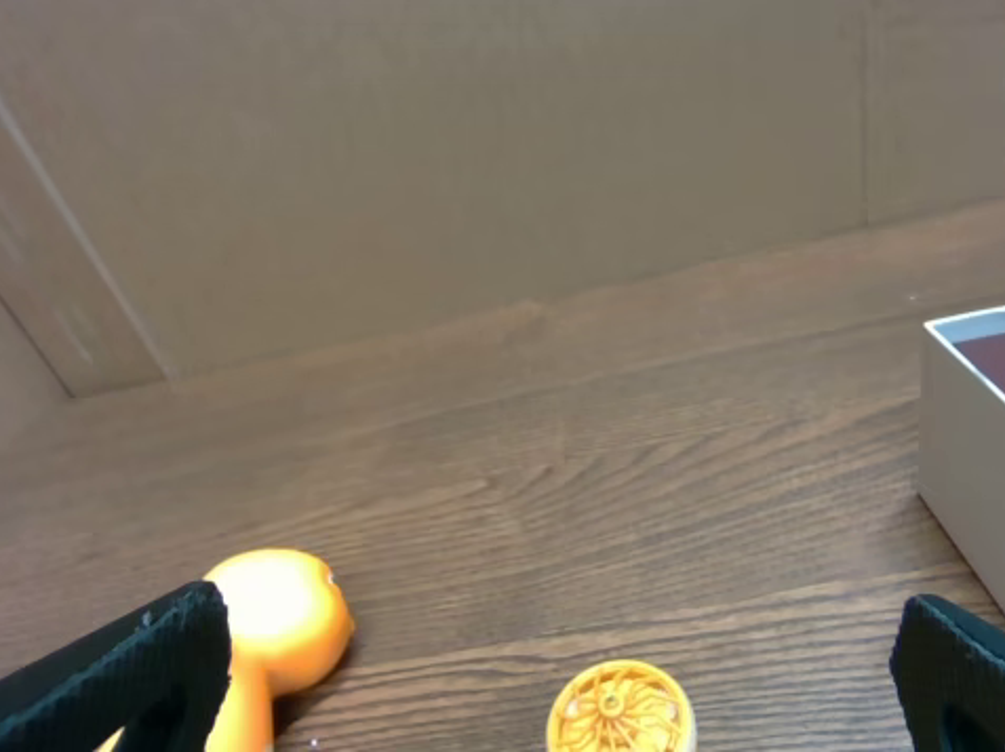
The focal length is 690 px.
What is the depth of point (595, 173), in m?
0.560
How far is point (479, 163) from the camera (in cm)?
55.4
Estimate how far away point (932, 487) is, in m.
0.304
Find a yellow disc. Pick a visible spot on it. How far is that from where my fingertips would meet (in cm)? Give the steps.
Where the fingertips would meet: pixel (561, 617), depth ≈ 9.5 cm
Yellow disc: pixel (620, 713), depth ≈ 23.5 cm
Ahead = object depth - fingertip depth = 23.5 - 9.5 = 14.0 cm
Right of the fingertips ≈ 1.9 cm
Down from the fingertips ≈ 8.3 cm
Straight-line distance = sqrt(ahead^2 + right^2 + down^2) = sqrt(14.0^2 + 1.9^2 + 8.3^2) = 16.4 cm
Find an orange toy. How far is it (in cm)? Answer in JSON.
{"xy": [274, 618], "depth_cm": 27.8}
